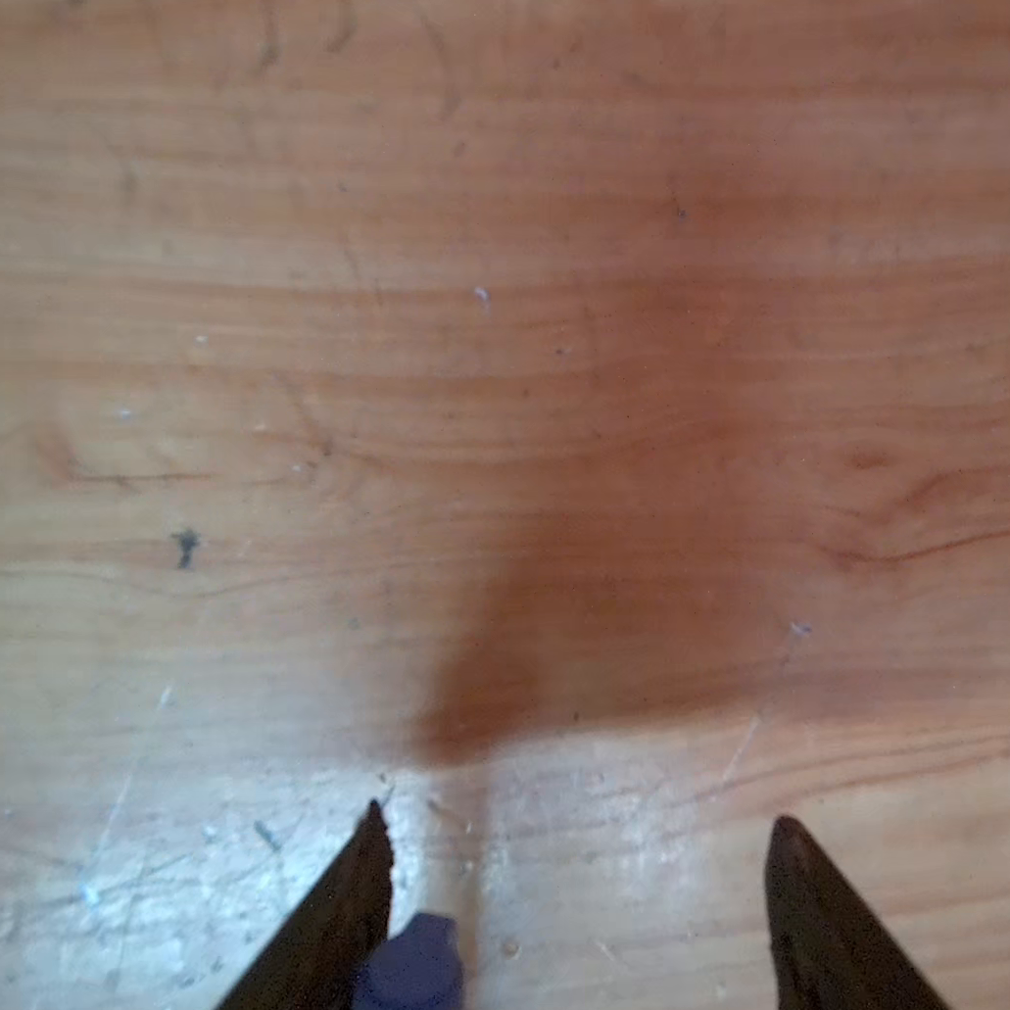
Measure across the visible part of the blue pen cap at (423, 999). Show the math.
Real size: about 1.2 cm
Edge pixels: (354, 999), (461, 999)
Apparent size = 461 - 354 = 107 px
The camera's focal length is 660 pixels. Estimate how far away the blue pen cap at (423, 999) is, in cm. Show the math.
Depth = focal length * real size / apparent size = 660 * 1.2 / 107 = 7.4 cm
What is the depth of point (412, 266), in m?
0.098
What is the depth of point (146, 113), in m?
0.092
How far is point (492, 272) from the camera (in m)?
0.099
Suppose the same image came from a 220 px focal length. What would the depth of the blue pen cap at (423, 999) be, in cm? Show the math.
Depth = focal length * real size / apparent size = 220 * 1.2 / 107 = 2.5 cm
